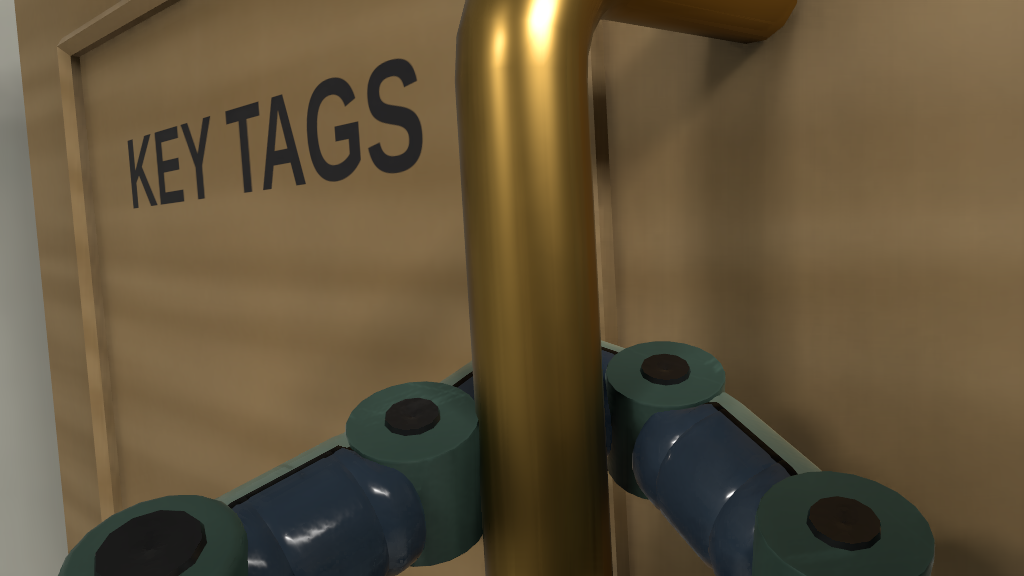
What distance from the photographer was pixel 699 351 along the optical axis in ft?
0.268

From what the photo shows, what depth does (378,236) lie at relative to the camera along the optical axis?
154 mm

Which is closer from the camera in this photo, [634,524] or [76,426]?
[634,524]

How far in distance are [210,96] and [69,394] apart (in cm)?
15.0

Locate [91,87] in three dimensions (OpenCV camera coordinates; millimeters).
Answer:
(-120, -57, 252)

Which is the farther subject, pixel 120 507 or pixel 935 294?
pixel 120 507

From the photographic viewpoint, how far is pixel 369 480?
2.70 inches

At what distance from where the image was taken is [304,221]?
17.2cm

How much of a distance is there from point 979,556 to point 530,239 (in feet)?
0.180

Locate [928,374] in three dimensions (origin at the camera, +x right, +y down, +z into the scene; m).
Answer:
(0.041, 0.008, 0.086)

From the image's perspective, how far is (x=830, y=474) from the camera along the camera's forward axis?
0.065 m

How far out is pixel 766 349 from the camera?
0.326ft

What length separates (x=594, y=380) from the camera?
0.236ft

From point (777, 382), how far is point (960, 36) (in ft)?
0.130

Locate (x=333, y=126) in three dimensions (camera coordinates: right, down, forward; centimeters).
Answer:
(-3.3, -2.9, 16.1)

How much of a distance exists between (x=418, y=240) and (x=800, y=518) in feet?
0.309

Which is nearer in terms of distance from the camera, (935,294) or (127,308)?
(935,294)

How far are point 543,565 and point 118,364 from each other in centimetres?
22.0

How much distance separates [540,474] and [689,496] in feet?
0.038

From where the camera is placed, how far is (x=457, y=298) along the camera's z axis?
5.48 inches

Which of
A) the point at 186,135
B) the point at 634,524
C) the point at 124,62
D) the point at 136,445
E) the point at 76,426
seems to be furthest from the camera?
the point at 76,426

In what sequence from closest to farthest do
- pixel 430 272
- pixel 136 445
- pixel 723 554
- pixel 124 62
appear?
pixel 723 554, pixel 430 272, pixel 124 62, pixel 136 445

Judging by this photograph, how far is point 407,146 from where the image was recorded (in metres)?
0.145
